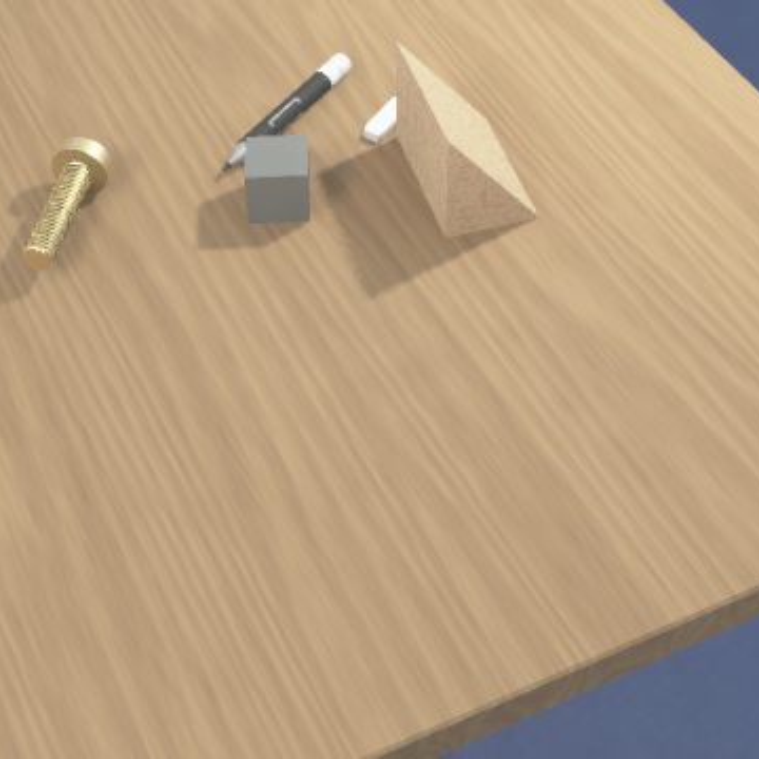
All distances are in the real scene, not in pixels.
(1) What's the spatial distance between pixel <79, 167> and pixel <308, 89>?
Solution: 17.0 centimetres.
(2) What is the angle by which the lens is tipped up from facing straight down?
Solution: 42 degrees.
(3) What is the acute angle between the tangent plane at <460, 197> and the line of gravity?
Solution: 0 degrees.
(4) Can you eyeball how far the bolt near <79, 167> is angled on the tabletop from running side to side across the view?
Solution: 78 degrees.
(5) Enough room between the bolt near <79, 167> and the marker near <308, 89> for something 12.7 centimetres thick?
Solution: No.
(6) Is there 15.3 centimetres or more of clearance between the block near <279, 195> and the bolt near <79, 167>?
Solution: No.
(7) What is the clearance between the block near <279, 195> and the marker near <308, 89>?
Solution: 1.4 centimetres.
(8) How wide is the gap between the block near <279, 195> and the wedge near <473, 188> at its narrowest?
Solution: 6.6 centimetres.
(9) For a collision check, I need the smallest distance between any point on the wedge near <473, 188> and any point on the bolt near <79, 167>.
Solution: 18.8 centimetres.
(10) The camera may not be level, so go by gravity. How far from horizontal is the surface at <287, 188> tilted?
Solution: 90 degrees.
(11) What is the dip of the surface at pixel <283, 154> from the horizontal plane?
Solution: 0 degrees.
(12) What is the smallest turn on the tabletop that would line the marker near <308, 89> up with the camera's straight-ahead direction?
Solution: 35 degrees.
